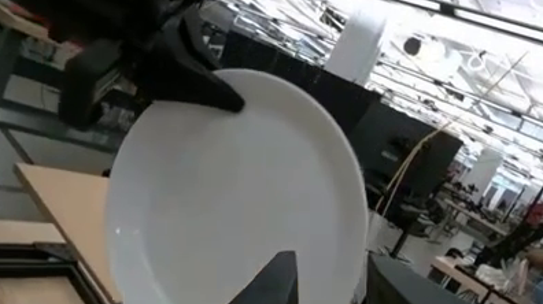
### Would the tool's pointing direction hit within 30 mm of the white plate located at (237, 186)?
nope

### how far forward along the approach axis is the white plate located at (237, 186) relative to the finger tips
about 23.8 cm

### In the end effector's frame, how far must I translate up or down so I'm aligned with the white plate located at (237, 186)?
6.0 cm down

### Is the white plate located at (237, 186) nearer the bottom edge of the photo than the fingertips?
nope

